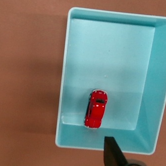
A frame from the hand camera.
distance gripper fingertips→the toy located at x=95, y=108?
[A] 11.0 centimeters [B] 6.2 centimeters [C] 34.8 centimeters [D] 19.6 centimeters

[C] 34.8 centimeters

